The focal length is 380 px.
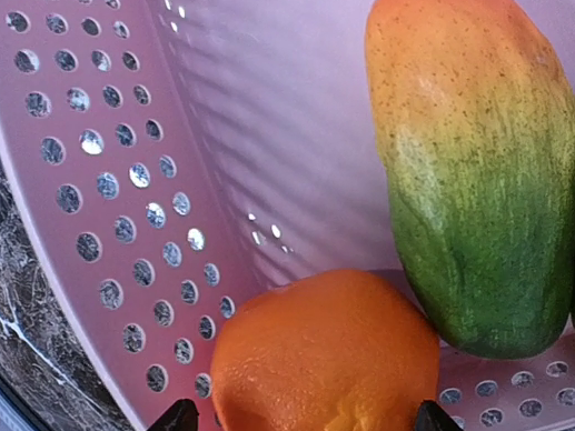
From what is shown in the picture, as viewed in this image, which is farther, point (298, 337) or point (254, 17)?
point (254, 17)

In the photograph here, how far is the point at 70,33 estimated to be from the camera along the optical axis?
4.06 inches

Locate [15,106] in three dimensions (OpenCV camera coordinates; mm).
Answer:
(-74, -30, 83)

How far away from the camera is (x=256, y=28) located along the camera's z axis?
5.21 inches

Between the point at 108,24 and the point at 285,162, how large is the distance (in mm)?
87

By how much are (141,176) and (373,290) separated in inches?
3.22

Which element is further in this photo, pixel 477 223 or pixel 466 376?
pixel 466 376

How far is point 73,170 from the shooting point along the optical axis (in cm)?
9.7

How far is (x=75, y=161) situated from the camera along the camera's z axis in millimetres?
98

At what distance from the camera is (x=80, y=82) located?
10.5cm

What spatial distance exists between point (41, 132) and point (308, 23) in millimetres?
95

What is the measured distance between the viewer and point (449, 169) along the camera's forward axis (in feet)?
0.262

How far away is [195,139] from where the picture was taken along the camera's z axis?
14.8 centimetres

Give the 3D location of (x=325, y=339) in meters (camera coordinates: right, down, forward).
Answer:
(0.009, 0.031, 0.092)

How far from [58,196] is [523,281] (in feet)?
0.405

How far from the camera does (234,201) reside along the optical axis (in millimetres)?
153

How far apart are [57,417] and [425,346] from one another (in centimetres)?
35.6

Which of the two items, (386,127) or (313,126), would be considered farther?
(313,126)

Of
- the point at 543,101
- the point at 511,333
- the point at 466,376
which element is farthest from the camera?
the point at 466,376

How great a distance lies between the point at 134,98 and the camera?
0.409ft

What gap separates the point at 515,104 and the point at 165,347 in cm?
11.5

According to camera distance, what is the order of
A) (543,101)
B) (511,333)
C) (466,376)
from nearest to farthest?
1. (543,101)
2. (511,333)
3. (466,376)

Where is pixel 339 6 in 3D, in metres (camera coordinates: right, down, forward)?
(0.018, -0.074, 0.120)
